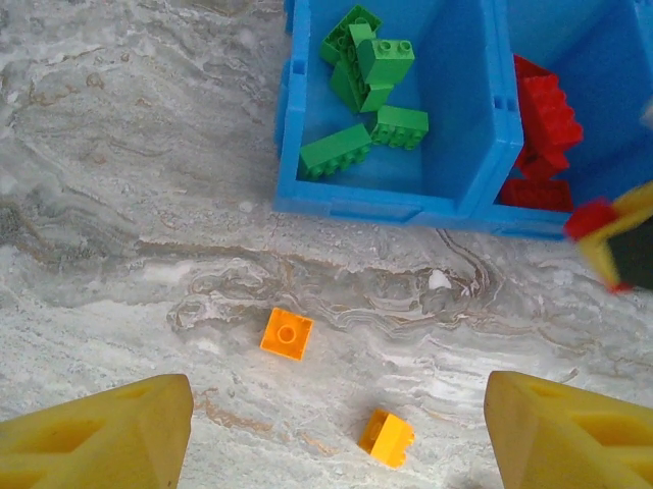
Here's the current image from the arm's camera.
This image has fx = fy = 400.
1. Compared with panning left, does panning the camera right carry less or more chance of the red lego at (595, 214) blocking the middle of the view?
More.
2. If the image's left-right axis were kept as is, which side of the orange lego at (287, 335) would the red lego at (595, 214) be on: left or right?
Right.
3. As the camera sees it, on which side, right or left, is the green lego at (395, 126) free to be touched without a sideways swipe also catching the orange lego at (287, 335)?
Right.
